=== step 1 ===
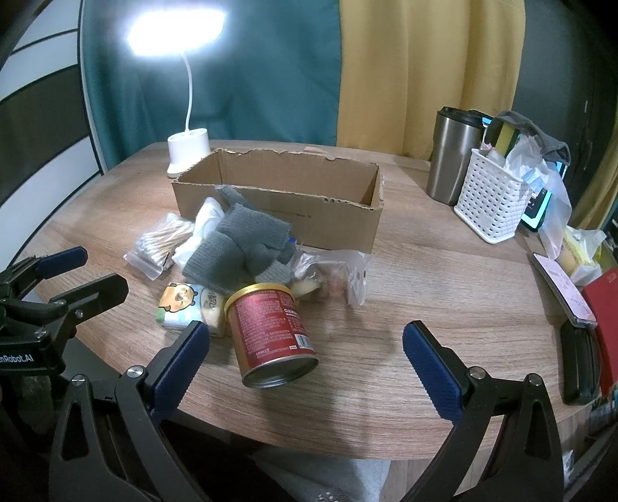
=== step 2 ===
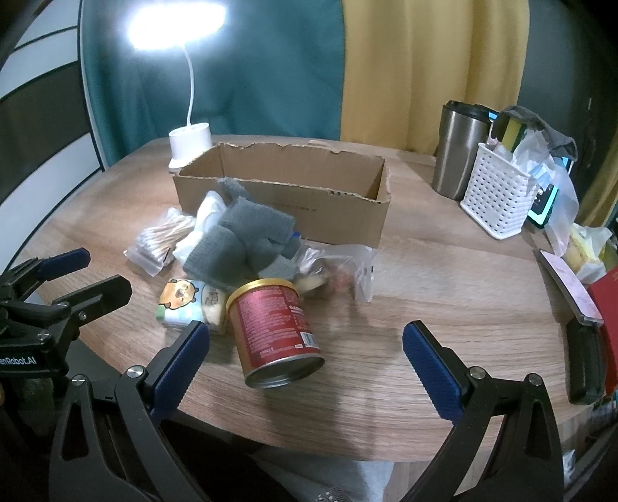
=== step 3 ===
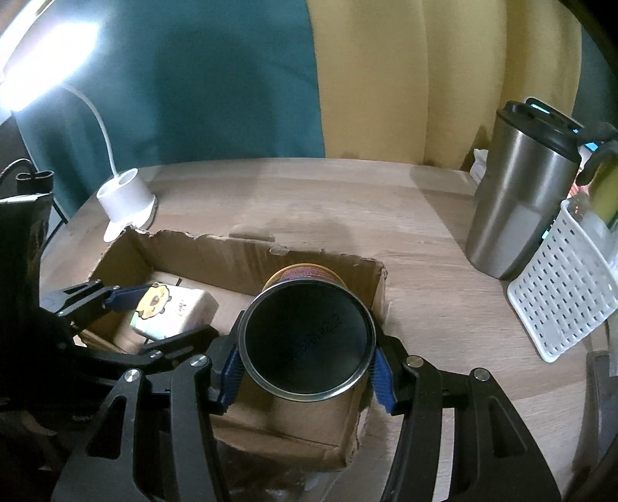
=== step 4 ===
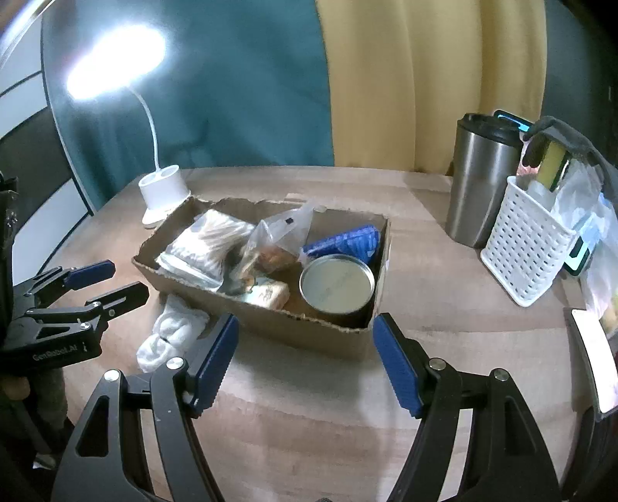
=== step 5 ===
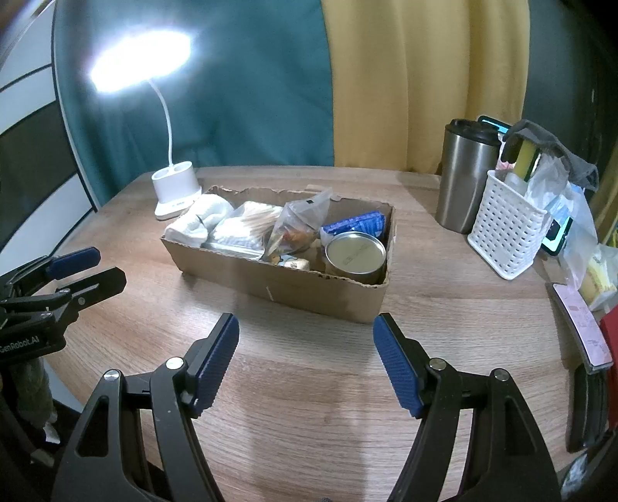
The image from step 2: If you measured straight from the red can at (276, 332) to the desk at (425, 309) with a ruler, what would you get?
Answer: 0.148 metres.
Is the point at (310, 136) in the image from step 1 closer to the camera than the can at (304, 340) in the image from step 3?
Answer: Nope.
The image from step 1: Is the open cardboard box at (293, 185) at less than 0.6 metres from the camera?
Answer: Yep.
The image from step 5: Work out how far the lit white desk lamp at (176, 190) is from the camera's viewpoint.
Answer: 0.402 metres.
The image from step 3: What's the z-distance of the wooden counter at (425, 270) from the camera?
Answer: 0.214 metres.
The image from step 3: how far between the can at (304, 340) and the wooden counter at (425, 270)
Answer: 0.175 metres.
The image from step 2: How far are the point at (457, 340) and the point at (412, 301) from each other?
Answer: 0.062 metres.
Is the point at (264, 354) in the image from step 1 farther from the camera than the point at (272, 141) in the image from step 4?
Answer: Nope.
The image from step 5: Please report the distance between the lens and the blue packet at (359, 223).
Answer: 0.245 metres.
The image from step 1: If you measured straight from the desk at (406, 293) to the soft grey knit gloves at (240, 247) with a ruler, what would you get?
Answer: 0.173 metres.
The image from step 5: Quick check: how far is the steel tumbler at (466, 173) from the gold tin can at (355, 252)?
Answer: 0.206 metres.
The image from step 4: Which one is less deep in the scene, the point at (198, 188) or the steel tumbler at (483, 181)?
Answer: The steel tumbler at (483, 181).
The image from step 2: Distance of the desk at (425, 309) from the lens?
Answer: 0.205 metres.
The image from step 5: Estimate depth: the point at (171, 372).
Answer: 0.065 metres.
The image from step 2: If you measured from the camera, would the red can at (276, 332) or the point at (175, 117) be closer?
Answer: The red can at (276, 332).
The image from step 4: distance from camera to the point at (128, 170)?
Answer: 0.552 metres.
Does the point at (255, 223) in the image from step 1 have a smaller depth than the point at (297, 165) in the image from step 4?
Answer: Yep.
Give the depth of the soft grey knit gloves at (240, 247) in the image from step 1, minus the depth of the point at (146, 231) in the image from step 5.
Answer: -0.154 metres.
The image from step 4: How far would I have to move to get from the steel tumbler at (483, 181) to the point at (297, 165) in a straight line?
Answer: 0.374 metres.
